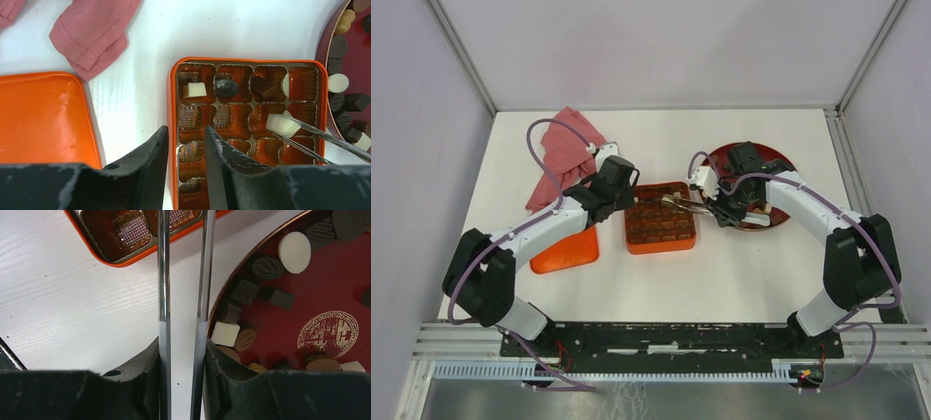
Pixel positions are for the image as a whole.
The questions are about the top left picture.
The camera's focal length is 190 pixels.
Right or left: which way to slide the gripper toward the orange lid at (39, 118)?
Left.
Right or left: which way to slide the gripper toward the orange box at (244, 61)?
Right.
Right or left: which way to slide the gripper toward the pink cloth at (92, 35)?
Left.
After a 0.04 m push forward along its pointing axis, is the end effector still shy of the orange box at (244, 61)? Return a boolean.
True
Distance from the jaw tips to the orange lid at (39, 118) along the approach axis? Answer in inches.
Approx. 1.8 in.
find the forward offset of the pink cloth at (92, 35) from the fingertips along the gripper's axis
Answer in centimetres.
Approx. 10.2 cm.
